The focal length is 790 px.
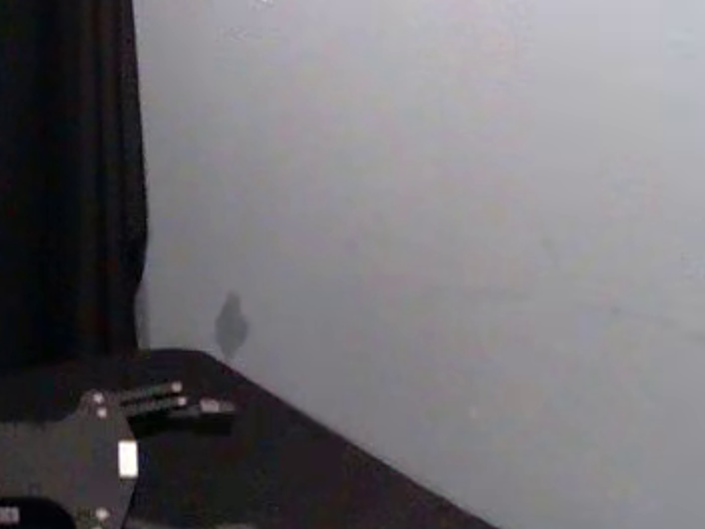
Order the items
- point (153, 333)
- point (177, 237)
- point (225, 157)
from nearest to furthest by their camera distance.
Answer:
point (225, 157)
point (177, 237)
point (153, 333)

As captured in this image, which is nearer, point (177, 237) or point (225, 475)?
point (225, 475)

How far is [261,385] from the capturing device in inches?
30.74

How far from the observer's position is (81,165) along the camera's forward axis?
0.89 meters

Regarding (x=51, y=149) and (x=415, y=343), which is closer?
(x=415, y=343)

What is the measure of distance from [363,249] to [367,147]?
0.08m

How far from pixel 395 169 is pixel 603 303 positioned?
0.19 metres

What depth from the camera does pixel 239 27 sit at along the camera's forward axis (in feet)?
2.44

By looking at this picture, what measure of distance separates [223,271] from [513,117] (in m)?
0.40

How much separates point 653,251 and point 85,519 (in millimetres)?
330

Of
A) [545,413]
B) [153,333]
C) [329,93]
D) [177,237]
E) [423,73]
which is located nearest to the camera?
[545,413]

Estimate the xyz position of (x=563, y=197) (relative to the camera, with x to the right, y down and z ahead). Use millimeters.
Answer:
(126, -40, 495)

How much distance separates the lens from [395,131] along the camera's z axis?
1.969 ft

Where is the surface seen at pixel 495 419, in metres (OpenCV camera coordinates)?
(0.098, 0.108, 0.554)

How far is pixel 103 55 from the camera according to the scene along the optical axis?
0.89m

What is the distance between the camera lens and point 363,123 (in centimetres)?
62.7

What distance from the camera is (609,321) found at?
478 millimetres

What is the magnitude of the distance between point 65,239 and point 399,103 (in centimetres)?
51.2

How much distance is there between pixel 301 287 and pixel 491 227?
0.739ft

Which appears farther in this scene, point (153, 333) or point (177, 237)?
point (153, 333)

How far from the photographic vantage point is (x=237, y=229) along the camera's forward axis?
0.79 metres

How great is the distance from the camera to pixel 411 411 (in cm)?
61.8

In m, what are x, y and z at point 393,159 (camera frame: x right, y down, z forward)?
(0.029, -0.078, 0.605)
